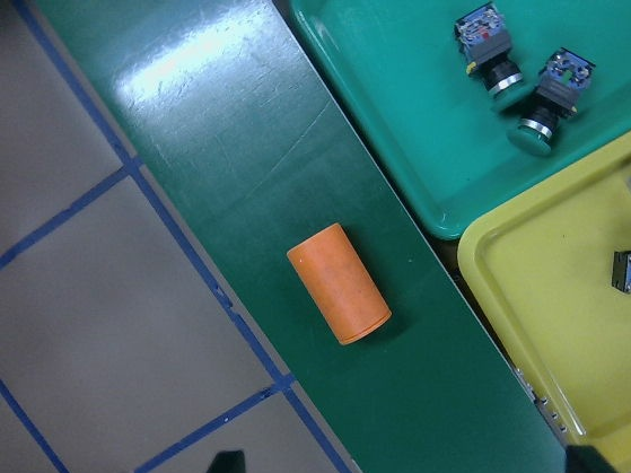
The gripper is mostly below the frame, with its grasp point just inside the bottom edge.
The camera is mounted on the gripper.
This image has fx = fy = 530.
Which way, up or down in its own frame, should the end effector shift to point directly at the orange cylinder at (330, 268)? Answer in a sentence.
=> To aim directly at the orange cylinder at (330, 268), the end effector must shift, in its own frame, up.
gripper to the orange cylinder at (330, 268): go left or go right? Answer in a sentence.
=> With the gripper as reference, the orange cylinder at (330, 268) sits to the left.
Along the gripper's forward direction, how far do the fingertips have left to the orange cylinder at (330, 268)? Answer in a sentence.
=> Moving straight along its axis, the tool tip reaches the level of the orange cylinder at (330, 268) after 223 millimetres.
